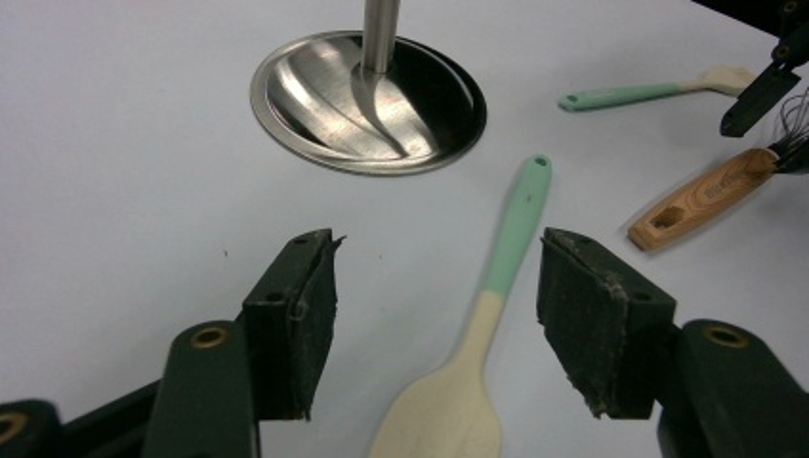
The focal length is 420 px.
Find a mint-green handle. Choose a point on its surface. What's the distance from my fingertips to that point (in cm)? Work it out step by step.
Where the fingertips would meet: pixel (439, 257), depth ~ 11.4 cm
Mint-green handle: pixel (529, 189), depth ~ 22.3 cm
Ahead = object depth - fingertip depth = 22.3 - 11.4 = 10.9 cm
Right of the fingertips ~ 5.8 cm
Down from the fingertips ~ -2.9 cm
Straight-line distance = sqrt(ahead**2 + right**2 + down**2) = sqrt(10.9**2 + 5.8**2 + (-2.9)**2) = 12.7 cm
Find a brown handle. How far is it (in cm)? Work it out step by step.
Pixel: (718, 189)
Edge pixels: (692, 180), (713, 214)
Span in the image = sqrt((713 - 692)**2 + (214 - 180)**2) = 40 px
True span ~ 2.2 cm
Depth = focal length * true span / span in the image = 420 * 2.2 / 40 = 23.1 cm
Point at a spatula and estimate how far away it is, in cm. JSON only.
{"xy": [441, 424], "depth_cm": 14.4}
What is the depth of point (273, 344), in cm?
7.0
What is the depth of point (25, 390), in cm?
12.9
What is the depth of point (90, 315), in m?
0.147
